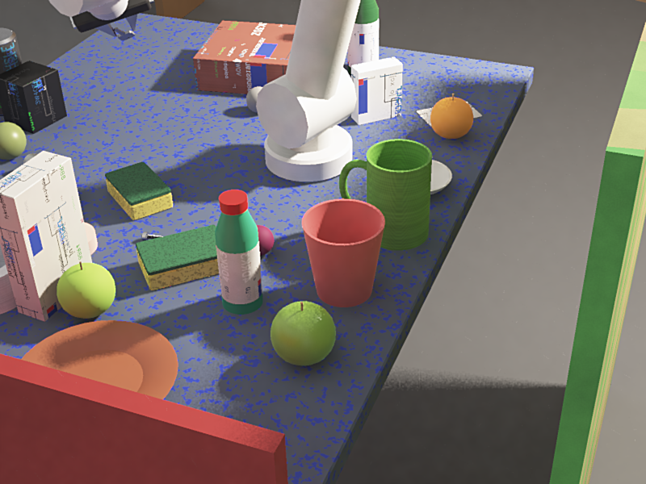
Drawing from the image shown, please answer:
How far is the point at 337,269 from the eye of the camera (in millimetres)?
1042

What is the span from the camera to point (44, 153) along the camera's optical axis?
3.451ft

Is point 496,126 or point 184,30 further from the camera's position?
point 184,30

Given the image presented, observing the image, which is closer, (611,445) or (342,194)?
(342,194)

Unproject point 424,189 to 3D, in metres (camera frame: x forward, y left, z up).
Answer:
(1.134, -0.121, 0.062)

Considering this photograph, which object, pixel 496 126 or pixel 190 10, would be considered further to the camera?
pixel 190 10

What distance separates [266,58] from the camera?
1.50 meters

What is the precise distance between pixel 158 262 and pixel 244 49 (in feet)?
1.78

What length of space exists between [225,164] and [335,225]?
0.31 m

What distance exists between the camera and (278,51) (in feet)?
5.00

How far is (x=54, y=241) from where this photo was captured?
3.456 feet

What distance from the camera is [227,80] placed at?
1.52 m

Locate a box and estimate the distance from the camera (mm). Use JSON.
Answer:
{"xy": [41, 231], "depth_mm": 1030}

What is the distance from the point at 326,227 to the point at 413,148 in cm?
15.9

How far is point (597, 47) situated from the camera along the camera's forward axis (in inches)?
128.48

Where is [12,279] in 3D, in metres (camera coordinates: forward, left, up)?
(1.058, 0.345, -0.042)

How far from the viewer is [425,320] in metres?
2.10

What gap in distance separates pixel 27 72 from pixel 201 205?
1.271 feet
